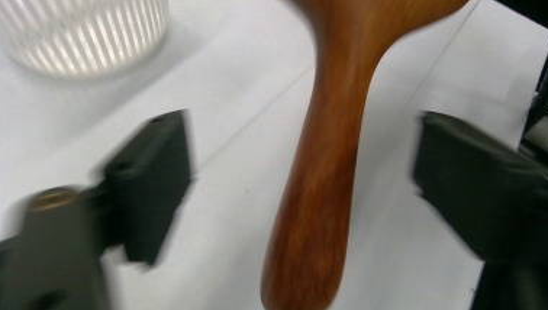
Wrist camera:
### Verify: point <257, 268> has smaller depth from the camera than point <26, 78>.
yep

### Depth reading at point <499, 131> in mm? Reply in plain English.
Point <499, 131> sits about 300 millimeters away.

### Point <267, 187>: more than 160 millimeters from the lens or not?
yep

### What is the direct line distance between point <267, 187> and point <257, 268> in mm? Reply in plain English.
About 56 millimeters.

